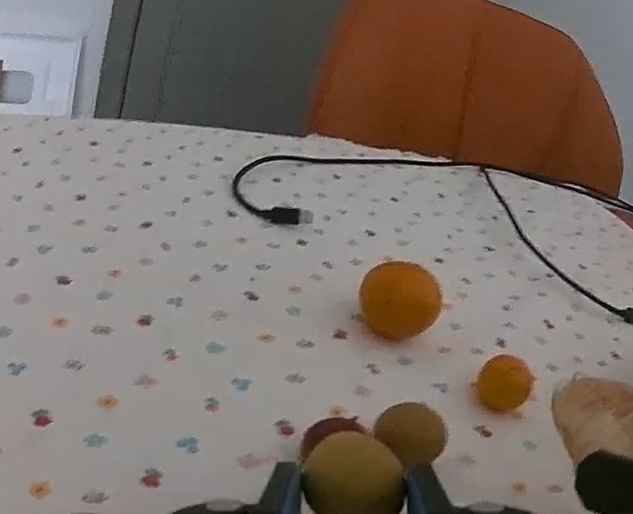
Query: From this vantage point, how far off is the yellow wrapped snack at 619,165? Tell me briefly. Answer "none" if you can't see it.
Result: none
Query: How far does point 99,328 lie from the point of view of this shot? Tell me briefly.
Result: It's roughly 0.255 m from the lens.
Query: depth of the yellow-green round fruit at 353,481
Tell me briefly. Answer "none" if you can't see it.
Result: Roughly 0.141 m from the viewpoint.
Query: Is there an orange chair in view? Return a boolean.
Result: True
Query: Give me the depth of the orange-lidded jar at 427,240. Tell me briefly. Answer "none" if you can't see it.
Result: none
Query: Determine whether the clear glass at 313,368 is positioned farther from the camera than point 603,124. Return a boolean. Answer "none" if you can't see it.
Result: none
